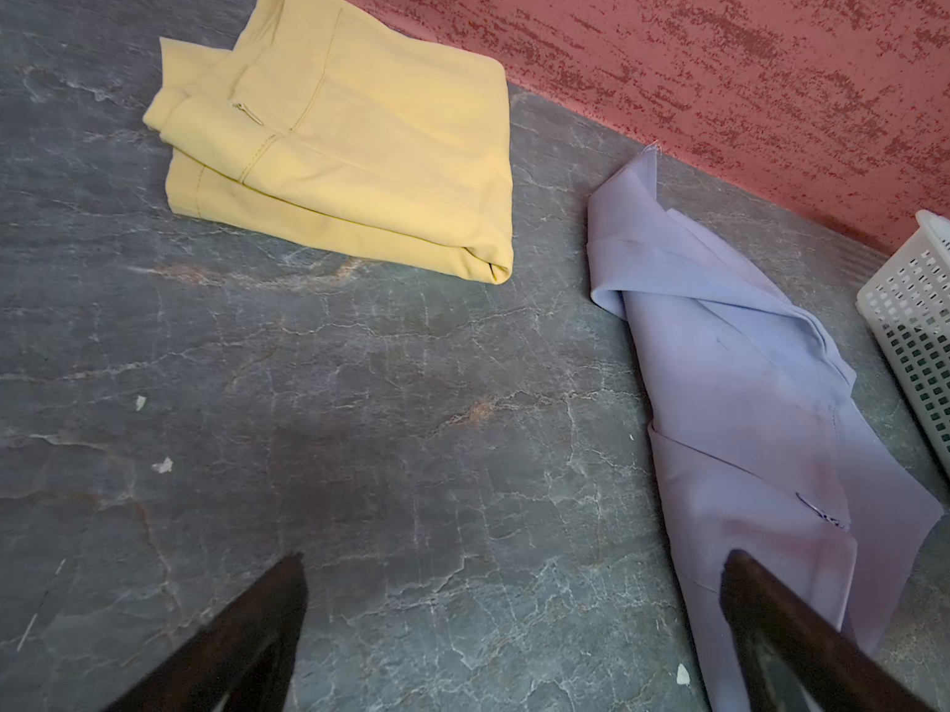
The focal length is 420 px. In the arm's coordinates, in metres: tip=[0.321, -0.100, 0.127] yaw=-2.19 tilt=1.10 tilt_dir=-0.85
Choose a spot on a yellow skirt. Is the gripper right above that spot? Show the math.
Yellow skirt: pixel (335, 133)
Where the gripper would land: (399, 608)
Gap right in the picture ≈ -0.080 m
Gap up in the picture ≈ 0.240 m
Picture right, in the arm's axes = (cos(yaw), sin(yaw)) = (cos(-2.19), sin(-2.19)) = (-0.580, -0.814)
Picture up, in the arm's axes = (-sin(yaw), cos(yaw)) = (0.814, -0.580)
Move = gap right × picture right + gap up × picture up = -0.080 × (-0.580, -0.814) + 0.240 × (0.814, -0.580) = (0.242, -0.074) m
New position = tip + move = (0.321, -0.100) + (0.242, -0.074) = (0.563, -0.174) m
Length of the move = √(0.242² + (-0.074)²) = 0.253 m
Lined up (within 0.02 m)? 0.253 ≥ 0.02, so no
